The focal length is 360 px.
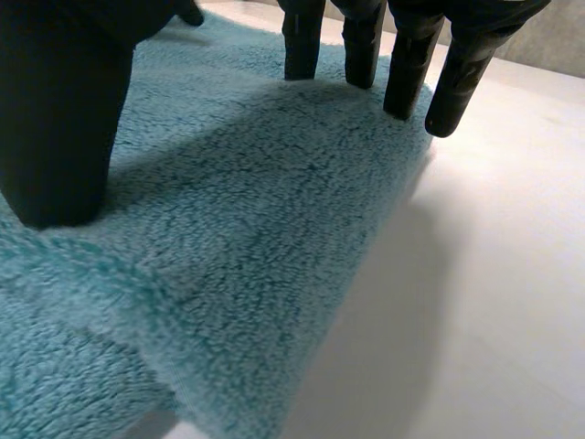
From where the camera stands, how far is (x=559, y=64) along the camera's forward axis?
500 mm

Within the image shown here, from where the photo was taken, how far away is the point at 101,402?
7.3 cm

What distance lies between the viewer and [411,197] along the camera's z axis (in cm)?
19.3

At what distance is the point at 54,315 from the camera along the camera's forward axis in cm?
9.3

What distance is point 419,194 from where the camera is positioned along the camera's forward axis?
0.640 feet
